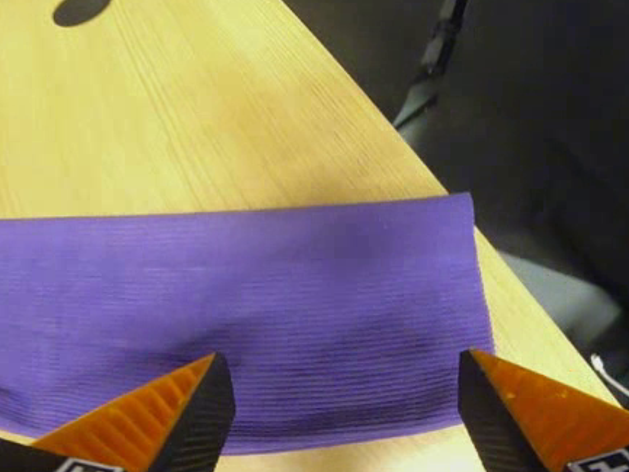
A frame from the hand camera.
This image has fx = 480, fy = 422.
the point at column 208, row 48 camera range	27.2 centimeters
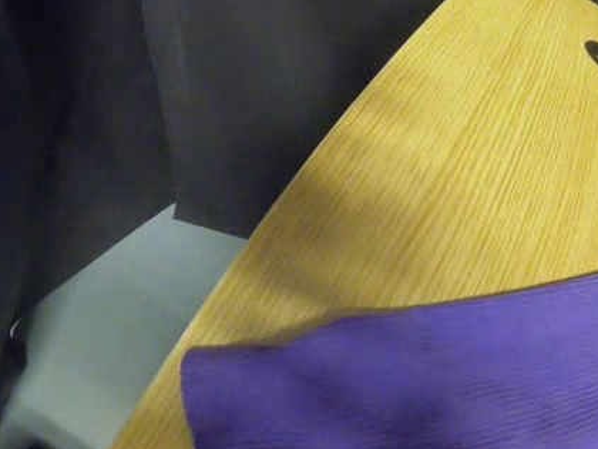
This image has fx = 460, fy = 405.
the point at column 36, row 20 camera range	40.2 centimeters
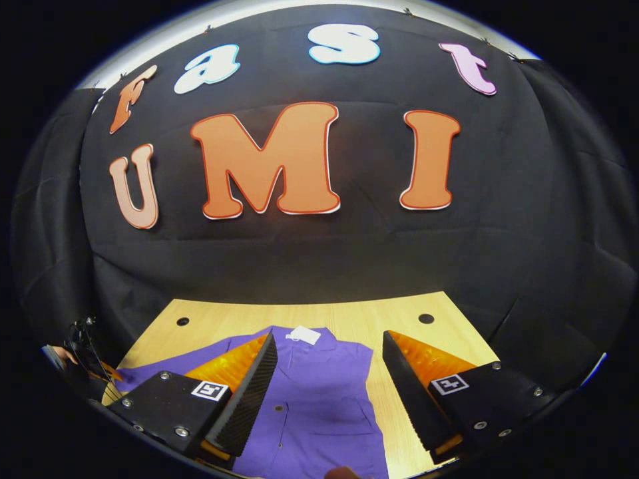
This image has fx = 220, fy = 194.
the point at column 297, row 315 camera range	66.6 centimeters
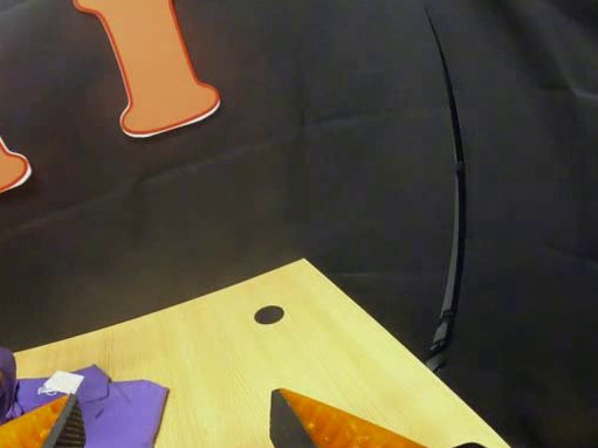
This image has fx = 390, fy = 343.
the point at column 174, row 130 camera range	54.1 centimeters
